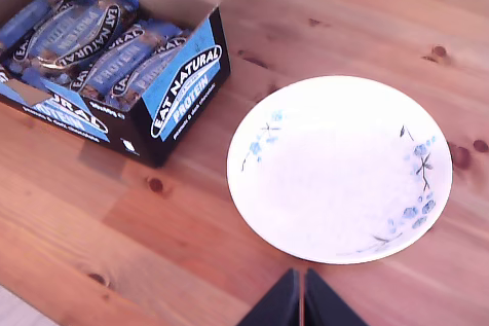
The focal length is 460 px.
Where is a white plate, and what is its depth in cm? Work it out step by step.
Pixel: (340, 163)
Edges: (227, 170), (451, 170)
Apparent size = 451 − 227 = 224 px
True size ≈ 19.1 cm
Distance = focal length × true size / apparent size = 460 × 19.1 / 224 = 39.2 cm
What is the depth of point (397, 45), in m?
0.522
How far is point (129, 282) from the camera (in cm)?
39.2
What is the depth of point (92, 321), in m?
0.376
